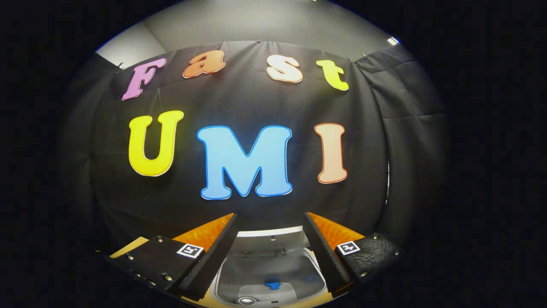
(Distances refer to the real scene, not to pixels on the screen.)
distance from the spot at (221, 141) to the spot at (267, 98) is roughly 0.264 metres
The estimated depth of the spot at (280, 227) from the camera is 0.473 metres.
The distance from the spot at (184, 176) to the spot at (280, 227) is 0.422 metres.
